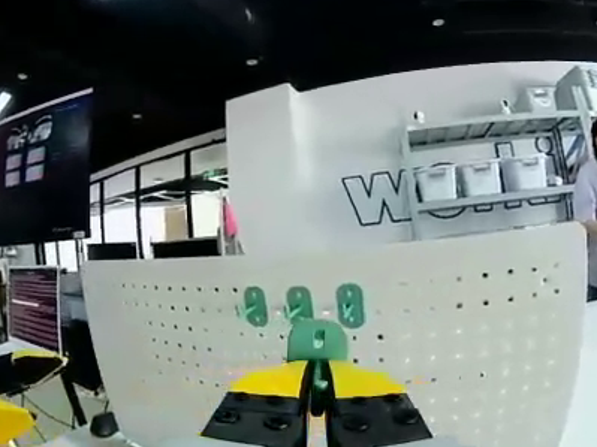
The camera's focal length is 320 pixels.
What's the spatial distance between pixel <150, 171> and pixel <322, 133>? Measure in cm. 292.3 cm
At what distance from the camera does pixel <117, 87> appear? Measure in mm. 2713 mm
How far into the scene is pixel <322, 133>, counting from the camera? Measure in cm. 297.1 cm
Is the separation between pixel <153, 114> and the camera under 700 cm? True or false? true
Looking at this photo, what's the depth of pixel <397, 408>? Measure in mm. 69 mm
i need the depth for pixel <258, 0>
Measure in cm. 199.3 cm
